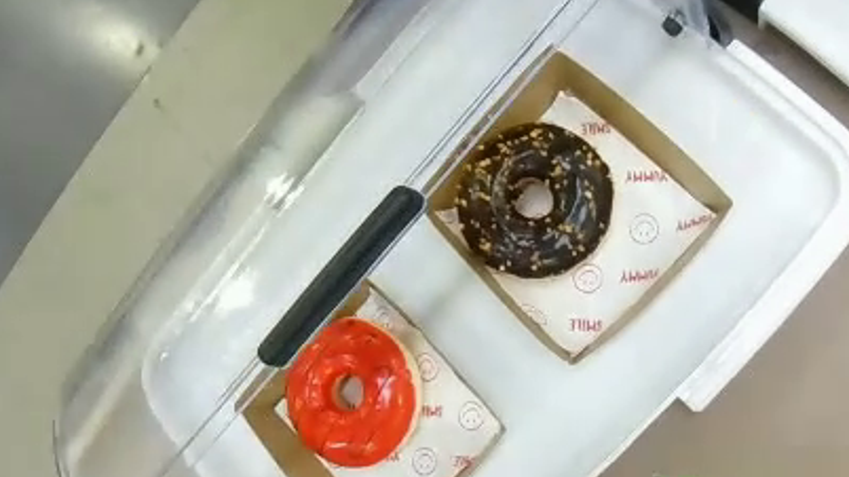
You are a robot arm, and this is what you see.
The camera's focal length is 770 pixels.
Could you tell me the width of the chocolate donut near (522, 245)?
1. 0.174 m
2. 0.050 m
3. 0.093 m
3. 0.093 m
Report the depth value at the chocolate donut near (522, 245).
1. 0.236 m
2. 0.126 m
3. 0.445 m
3. 0.445 m
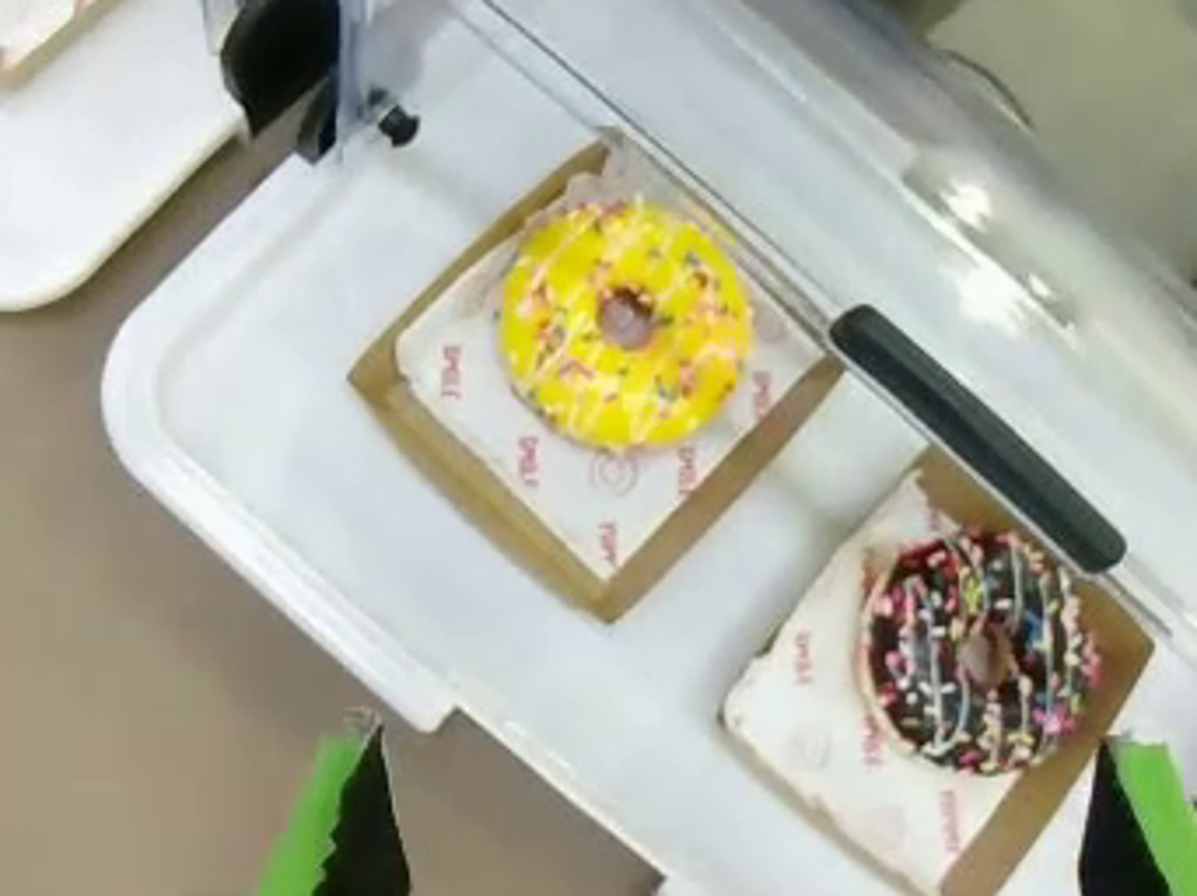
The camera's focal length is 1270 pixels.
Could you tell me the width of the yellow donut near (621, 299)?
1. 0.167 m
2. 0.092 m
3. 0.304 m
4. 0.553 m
2. 0.092 m
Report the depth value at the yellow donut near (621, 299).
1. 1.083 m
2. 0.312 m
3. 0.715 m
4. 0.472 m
4. 0.472 m
